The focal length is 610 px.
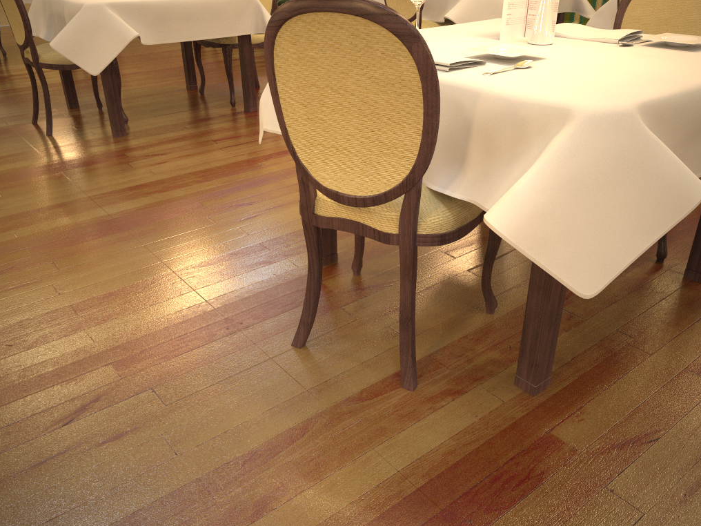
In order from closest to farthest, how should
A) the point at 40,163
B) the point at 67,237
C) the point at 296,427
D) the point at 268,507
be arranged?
1. the point at 268,507
2. the point at 296,427
3. the point at 67,237
4. the point at 40,163

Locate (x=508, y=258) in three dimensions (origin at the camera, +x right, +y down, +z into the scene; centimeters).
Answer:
(58, -2, 225)

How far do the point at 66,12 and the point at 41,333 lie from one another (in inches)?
98.0

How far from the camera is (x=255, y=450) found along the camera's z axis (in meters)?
1.42

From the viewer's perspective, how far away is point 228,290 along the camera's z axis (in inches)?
81.5

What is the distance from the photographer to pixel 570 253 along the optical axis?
121 cm

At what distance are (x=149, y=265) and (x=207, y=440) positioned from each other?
970 millimetres

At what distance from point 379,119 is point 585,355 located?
920mm

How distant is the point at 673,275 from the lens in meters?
2.13

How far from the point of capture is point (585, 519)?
124 centimetres

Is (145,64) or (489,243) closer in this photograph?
(489,243)

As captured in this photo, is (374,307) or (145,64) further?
(145,64)

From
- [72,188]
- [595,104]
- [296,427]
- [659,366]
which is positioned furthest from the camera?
[72,188]

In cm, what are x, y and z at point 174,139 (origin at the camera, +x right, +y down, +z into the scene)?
(-105, -74, 365)

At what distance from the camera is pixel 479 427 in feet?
4.85

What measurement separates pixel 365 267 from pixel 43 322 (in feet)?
3.50

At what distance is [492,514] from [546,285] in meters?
0.52

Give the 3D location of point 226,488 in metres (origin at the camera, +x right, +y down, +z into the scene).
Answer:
(-0.27, 0.49, 1.33)

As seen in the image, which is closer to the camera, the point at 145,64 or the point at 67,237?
the point at 67,237

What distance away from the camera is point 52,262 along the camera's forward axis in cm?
227

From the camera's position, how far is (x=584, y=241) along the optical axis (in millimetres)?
1211

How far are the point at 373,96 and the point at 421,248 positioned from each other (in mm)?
1088

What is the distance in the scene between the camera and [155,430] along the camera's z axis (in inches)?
58.5
